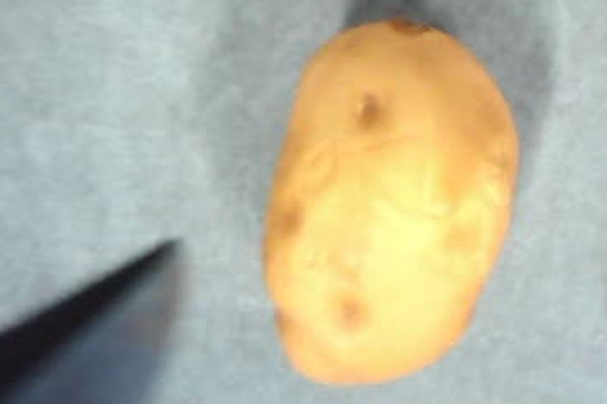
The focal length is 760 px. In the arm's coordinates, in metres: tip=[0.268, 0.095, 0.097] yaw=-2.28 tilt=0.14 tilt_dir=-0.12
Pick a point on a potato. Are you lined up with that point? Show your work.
Potato: at (389, 208)
Going straight down, the gripper lands at: (420, 190)
Error right in the picture ≈ -0.007 m
Error up in the picture ≈ -0.003 m
Picture right, in the arm's axes = (cos(yaw), sin(yaw)) = (cos(-2.28), sin(-2.28)) = (-0.651, -0.759)
Picture up, in the arm's axes = (-sin(yaw), cos(yaw)) = (0.759, -0.651)
Move = error right × picture right + error up × picture up = -0.007 × (-0.651, -0.759) + (-0.003) × (0.759, -0.651) = (0.002, 0.007) m
Goal = tip + move = (0.268, 0.095) + (0.002, 0.007) = (0.270, 0.102) m
Distance to move = √(0.002² + 0.007²) = 0.007 m
Lined up (within 0.02 m)? 0.007 < 0.02, so yes
